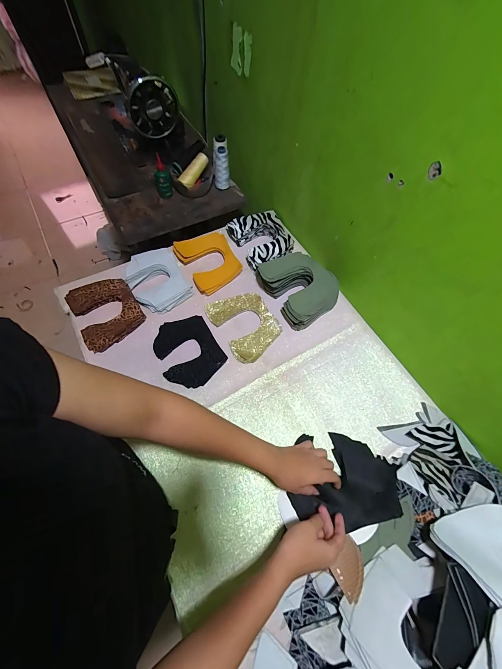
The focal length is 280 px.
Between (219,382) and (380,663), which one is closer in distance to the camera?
(380,663)

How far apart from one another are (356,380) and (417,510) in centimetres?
24.9

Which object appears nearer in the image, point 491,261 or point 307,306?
point 491,261

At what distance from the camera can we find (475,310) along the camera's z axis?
0.455 meters

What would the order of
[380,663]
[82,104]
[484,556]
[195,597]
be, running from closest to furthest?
[380,663] → [484,556] → [195,597] → [82,104]

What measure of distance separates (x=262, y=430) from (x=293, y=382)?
0.401 feet

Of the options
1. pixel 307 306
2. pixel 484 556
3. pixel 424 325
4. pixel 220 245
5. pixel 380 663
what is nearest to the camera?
pixel 380 663

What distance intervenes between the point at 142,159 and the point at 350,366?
89.0 centimetres

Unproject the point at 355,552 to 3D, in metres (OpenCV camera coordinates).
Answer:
(0.166, 0.346, 0.444)

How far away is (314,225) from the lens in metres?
0.733

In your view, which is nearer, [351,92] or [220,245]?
[351,92]

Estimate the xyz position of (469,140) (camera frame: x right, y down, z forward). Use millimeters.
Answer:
(284, -253, 365)

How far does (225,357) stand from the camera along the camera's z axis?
0.610 m

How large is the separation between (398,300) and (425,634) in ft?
1.694

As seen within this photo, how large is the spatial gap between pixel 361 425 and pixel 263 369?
0.230 m

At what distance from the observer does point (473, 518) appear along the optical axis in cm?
44.5

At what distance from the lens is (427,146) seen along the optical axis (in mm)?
405

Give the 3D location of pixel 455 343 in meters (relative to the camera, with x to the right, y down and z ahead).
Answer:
(0.367, 0.016, 0.503)

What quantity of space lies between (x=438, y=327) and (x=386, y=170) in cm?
29.3

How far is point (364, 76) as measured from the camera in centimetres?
45.4

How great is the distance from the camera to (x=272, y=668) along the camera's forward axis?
405 millimetres

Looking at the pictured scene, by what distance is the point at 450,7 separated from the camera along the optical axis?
12.94 inches

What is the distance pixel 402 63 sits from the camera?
1.297ft
